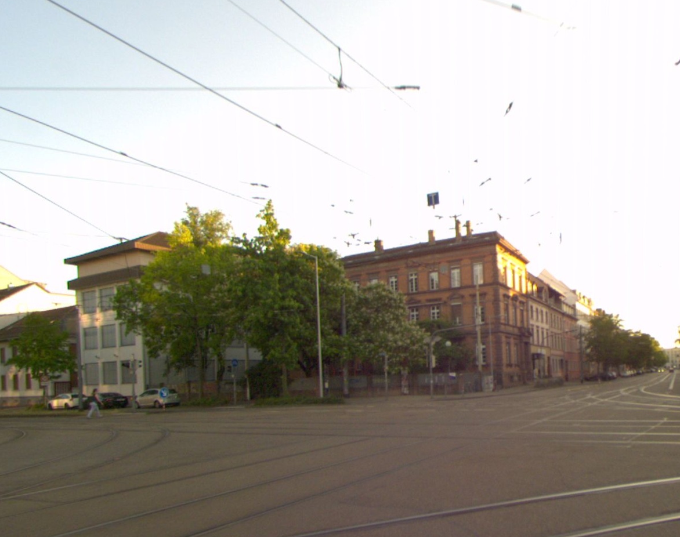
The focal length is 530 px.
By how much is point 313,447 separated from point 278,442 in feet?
6.63

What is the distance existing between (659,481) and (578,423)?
8830mm

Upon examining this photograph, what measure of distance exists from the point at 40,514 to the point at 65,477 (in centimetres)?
353

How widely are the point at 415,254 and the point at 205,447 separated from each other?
4748cm

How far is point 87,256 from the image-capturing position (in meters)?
63.9

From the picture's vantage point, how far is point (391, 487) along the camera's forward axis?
7697 millimetres

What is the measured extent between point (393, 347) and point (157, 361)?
27809 millimetres

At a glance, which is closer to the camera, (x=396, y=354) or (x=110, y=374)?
(x=396, y=354)

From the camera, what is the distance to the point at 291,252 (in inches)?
1624

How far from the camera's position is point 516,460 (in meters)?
9.39

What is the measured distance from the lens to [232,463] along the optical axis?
11472 millimetres

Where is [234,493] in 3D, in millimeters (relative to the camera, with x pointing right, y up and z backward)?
(-1567, -3445, -8405)

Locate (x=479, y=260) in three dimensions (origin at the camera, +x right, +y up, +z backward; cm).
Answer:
(1474, 111, -5507)

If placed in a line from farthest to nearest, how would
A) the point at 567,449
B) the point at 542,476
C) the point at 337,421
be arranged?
the point at 337,421 > the point at 567,449 > the point at 542,476

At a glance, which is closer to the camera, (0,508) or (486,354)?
(0,508)

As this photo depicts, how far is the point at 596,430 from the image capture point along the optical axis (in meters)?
12.1

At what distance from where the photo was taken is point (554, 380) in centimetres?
5834

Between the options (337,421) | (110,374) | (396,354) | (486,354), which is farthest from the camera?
(110,374)

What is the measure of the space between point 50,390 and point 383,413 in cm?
5562

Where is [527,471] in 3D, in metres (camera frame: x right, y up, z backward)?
(3.02, -3.28, -7.87)

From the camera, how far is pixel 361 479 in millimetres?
8506

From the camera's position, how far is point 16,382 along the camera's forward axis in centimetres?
7340

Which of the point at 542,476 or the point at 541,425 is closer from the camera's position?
the point at 542,476
